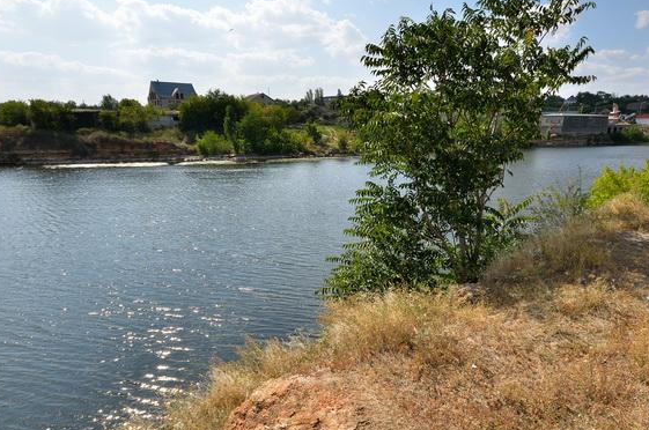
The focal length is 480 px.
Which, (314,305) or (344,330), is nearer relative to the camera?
(344,330)

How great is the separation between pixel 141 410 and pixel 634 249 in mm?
10700

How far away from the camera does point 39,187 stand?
2047 inches

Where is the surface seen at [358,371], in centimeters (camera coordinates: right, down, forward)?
(44, 206, 624)

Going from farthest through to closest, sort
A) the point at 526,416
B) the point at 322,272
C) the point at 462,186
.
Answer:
the point at 322,272, the point at 462,186, the point at 526,416

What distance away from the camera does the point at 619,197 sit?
15343mm

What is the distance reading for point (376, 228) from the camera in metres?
11.8

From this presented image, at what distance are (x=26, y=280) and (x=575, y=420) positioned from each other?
20.5 m

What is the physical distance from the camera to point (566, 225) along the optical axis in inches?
471

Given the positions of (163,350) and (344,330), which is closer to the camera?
(344,330)

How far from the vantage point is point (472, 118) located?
1156 cm

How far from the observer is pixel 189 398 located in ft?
28.8

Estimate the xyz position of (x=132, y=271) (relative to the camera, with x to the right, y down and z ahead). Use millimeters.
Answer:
(-8056, 2388, 20523)

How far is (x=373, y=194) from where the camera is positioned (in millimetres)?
11965

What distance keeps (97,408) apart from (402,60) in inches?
405

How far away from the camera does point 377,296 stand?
9.04 meters

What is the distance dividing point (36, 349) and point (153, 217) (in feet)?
67.0

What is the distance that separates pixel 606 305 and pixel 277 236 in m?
20.3

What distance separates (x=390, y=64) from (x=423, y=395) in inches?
330

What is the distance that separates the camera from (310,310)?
598 inches

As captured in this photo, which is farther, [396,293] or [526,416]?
[396,293]

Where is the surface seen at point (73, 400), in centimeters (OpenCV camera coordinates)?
(-551, 410, 1060)

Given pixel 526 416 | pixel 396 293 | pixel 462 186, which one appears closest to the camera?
pixel 526 416
